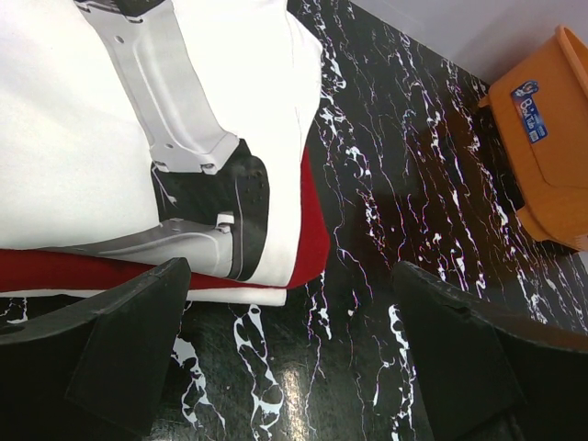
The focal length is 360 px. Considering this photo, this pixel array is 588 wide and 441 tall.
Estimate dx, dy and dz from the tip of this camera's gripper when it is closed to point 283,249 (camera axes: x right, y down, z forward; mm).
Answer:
(-5, -5, 46)

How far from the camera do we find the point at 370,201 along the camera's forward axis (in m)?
0.407

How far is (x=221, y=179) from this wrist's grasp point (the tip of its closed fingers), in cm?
6.3

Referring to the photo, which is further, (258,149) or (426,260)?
(426,260)

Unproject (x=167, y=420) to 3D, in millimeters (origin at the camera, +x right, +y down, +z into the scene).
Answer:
(-78, 120, 216)

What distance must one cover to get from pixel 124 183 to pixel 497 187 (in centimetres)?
62.8

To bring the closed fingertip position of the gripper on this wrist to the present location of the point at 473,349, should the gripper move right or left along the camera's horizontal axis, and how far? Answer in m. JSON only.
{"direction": "right", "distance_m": 0.044}

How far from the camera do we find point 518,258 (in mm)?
555

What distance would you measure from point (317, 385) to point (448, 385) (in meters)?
0.202

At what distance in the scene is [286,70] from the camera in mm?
239

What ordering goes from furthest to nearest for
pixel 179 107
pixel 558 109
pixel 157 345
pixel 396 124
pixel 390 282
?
1. pixel 558 109
2. pixel 396 124
3. pixel 390 282
4. pixel 179 107
5. pixel 157 345

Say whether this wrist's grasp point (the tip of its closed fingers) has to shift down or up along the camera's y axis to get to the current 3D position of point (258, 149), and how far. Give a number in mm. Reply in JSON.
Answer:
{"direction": "up", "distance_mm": 61}

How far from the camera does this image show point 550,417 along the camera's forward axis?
2.43 inches

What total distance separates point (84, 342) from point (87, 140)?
0.349ft

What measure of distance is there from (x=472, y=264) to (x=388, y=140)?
0.657ft

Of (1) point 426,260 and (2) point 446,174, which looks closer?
(1) point 426,260

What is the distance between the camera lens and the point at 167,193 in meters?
0.166

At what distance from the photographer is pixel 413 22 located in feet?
2.109

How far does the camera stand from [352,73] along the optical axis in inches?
19.55

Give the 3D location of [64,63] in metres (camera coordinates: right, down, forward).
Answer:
(-0.103, -0.071, 0.158)

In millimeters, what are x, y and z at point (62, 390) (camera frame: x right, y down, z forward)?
(-46, 33, 70)

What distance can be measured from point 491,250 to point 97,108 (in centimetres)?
52.6

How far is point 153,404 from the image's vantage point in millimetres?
115

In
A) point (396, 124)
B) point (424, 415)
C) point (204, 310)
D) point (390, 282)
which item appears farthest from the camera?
point (396, 124)

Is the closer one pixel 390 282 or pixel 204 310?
pixel 204 310

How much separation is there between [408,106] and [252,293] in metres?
0.449

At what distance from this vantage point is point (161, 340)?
0.120 metres
